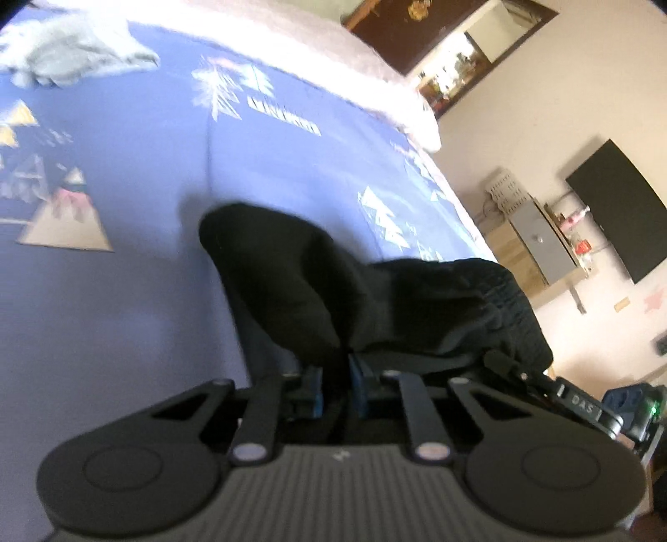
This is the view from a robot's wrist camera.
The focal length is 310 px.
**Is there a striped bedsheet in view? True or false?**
False.

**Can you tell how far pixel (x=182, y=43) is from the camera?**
45.0 cm.

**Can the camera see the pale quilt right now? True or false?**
True.

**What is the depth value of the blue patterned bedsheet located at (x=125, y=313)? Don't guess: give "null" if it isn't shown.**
18.0 cm.

